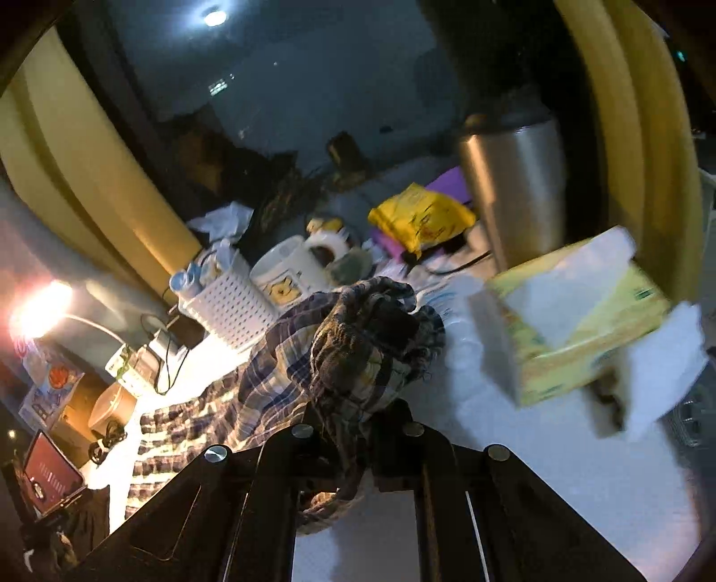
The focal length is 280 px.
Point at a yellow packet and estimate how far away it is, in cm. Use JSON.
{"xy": [421, 219], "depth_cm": 29.3}
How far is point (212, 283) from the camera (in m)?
0.331
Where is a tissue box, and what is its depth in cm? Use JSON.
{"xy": [545, 362], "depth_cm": 12.1}
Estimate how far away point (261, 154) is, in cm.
39.9
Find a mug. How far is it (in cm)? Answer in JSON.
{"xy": [287, 273], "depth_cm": 35.6}
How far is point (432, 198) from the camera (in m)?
0.299
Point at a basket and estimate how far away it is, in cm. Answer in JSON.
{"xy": [232, 308], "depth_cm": 35.7}
